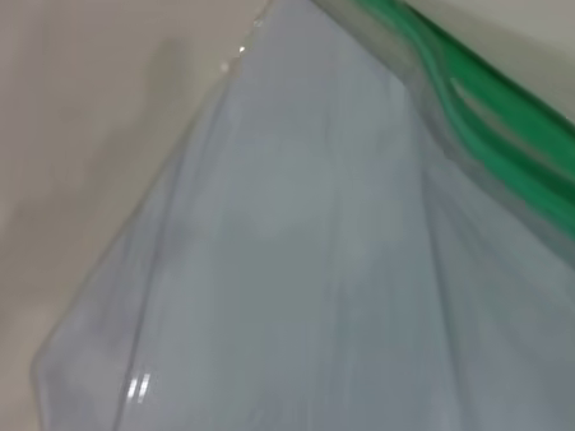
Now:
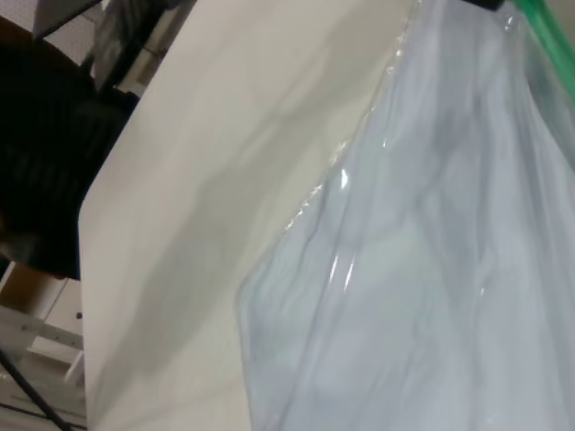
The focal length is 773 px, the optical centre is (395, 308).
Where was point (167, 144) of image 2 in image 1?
out of view
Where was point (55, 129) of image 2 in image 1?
out of view
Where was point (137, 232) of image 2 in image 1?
out of view
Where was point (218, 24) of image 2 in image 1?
out of view
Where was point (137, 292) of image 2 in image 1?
out of view
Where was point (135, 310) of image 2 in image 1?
out of view
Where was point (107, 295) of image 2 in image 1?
out of view
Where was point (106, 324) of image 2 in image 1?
out of view
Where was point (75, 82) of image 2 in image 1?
out of view
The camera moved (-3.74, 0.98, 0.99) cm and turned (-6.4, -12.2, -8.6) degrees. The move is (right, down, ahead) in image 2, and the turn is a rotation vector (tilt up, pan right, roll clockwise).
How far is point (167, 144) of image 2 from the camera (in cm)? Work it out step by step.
Same point in image 1: out of view, so can't triangulate
Estimated depth ≈ 61.4 cm
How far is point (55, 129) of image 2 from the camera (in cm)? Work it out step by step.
Same point in image 1: out of view, so can't triangulate
Estimated depth ≈ 126.9 cm
